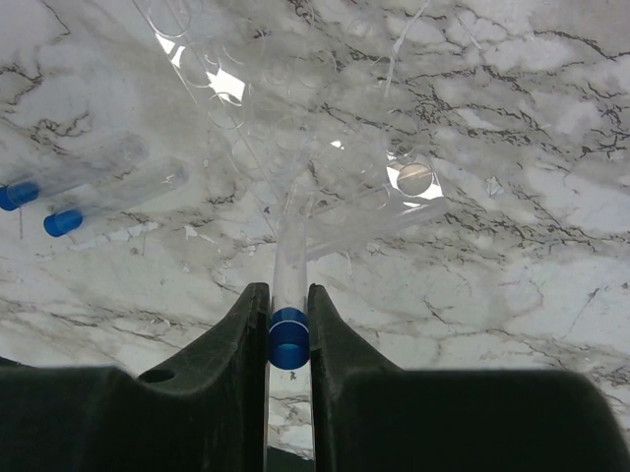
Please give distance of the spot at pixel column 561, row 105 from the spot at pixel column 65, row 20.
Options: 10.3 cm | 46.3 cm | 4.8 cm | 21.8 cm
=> 21.8 cm
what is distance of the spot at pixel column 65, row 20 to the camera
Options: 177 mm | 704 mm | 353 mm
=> 177 mm
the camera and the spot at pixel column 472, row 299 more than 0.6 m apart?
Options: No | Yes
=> No
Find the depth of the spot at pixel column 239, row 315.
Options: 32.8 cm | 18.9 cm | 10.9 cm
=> 10.9 cm
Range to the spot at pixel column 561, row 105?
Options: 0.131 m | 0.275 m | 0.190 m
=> 0.190 m
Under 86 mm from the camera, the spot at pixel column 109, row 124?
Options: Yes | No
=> No
